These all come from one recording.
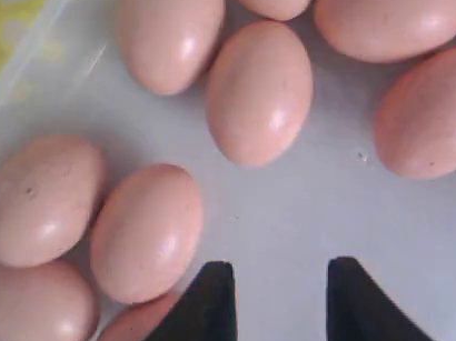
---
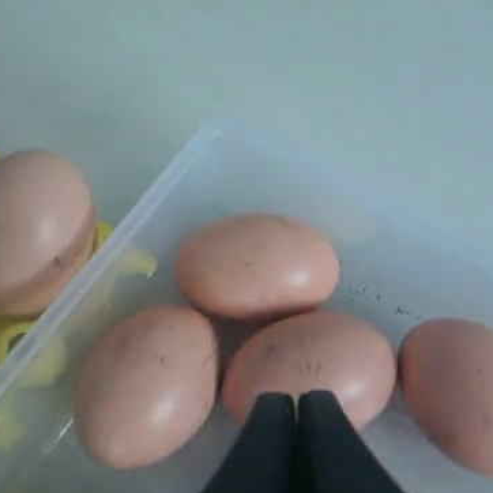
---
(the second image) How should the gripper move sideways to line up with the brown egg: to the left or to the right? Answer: right
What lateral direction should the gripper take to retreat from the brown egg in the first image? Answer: left
